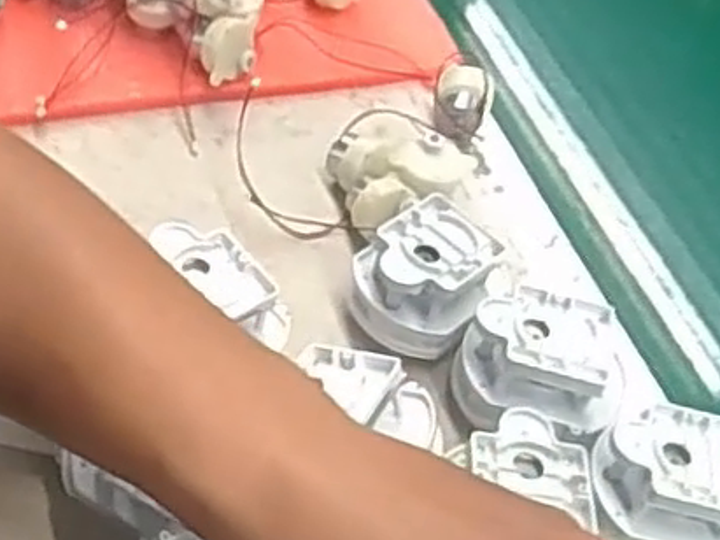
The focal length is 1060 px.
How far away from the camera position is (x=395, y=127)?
556 millimetres

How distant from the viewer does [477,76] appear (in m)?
0.591

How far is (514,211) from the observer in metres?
0.581

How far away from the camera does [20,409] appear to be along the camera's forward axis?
0.281m

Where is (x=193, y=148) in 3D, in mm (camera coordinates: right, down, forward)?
(-88, -63, 555)

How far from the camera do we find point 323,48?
24.39 inches

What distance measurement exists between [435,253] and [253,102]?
16.8 centimetres

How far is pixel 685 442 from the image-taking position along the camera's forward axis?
17.10 inches

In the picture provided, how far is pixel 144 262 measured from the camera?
293mm

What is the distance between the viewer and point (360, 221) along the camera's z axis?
52.8 centimetres

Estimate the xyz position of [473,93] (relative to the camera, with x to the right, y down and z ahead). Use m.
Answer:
(0.058, -0.093, 0.594)

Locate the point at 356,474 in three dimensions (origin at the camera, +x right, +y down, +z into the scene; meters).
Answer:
(-0.001, 0.052, 0.271)

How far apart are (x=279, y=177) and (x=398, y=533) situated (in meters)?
0.339

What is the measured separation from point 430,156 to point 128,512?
257mm

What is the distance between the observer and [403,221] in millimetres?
483
